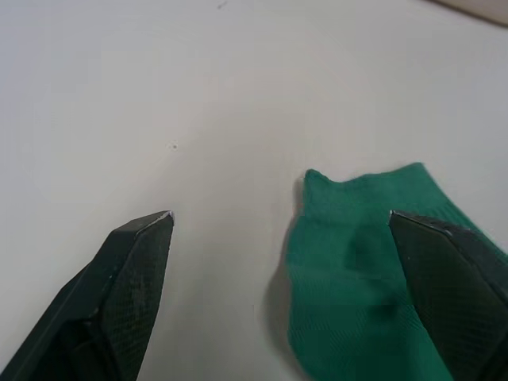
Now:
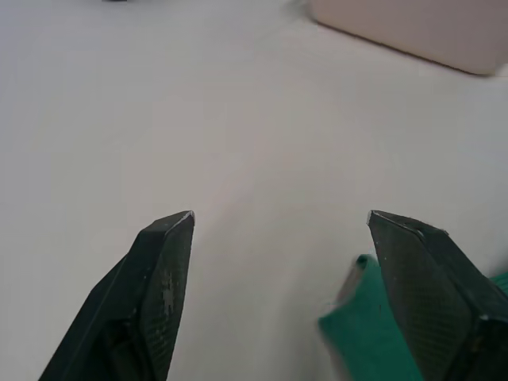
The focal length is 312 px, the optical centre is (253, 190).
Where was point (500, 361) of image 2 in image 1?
on the gripper
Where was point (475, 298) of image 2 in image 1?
on the gripper
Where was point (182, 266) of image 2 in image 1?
on the gripper
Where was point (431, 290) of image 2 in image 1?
on the gripper
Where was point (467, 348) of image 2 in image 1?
on the gripper
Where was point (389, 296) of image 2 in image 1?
on the gripper
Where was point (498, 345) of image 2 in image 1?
on the gripper
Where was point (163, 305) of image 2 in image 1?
on the gripper
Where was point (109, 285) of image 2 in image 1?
on the gripper
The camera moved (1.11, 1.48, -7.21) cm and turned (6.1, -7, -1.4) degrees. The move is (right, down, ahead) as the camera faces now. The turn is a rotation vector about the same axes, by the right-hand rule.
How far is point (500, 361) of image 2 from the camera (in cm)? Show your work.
In image 1: it moves with the camera, so can't triangulate
Depth: about 5.6 cm
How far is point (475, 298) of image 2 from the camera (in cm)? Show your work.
In image 1: it moves with the camera, so can't triangulate
Depth: about 5.7 cm
